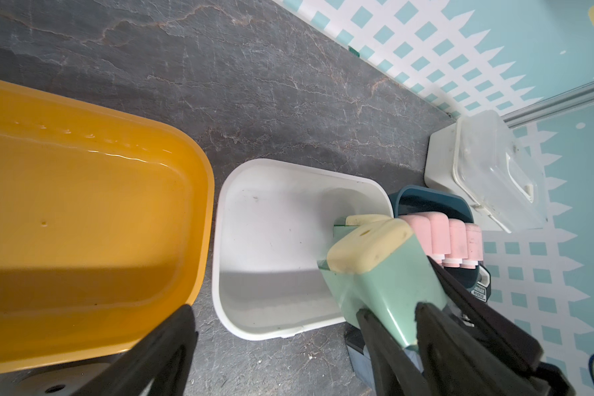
Turned upside down by a half turn, would the image show the orange-yellow bin located at column 97, row 181 in its right half? -> yes
Would turning the camera right reduce the error in centring the orange-yellow bin located at column 97, row 181? -> no
